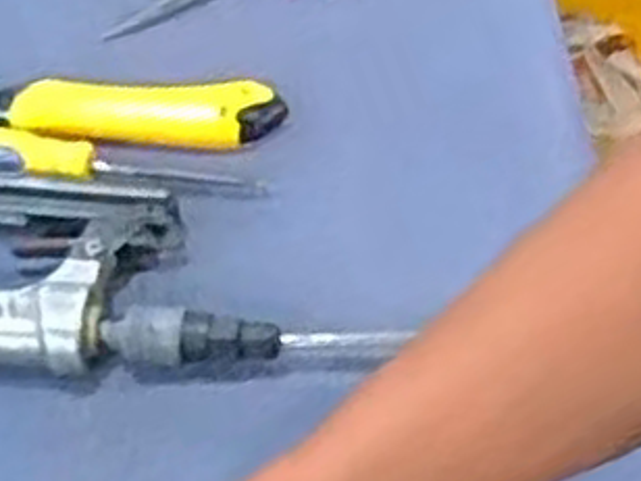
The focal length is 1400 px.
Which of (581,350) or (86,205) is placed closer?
(581,350)

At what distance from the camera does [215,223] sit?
28.87 inches

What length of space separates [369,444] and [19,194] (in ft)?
1.154

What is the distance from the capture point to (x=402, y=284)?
726 mm

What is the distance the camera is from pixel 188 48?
794 millimetres

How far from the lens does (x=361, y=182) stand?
2.463 ft

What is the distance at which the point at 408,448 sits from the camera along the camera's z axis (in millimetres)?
429

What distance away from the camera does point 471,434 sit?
42.8 cm

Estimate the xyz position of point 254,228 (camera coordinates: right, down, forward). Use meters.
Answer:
(-0.033, -0.006, 0.735)

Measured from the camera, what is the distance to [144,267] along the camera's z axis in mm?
715

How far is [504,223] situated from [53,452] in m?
0.254

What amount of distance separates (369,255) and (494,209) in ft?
0.235

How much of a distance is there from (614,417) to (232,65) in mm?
412

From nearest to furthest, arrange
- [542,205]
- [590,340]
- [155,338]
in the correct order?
[590,340] < [155,338] < [542,205]

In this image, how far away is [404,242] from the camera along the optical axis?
2.412 feet

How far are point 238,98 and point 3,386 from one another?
0.640 feet

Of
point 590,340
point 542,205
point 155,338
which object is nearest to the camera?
point 590,340

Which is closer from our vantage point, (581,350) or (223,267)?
(581,350)

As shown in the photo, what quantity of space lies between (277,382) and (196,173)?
0.130 metres

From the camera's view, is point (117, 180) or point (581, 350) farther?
point (117, 180)

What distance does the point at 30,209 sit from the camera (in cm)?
72.7

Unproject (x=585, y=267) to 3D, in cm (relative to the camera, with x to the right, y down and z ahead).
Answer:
(8.1, 0.8, 42.0)

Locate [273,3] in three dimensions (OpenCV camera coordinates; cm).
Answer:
(-2.5, -13.5, 81.6)
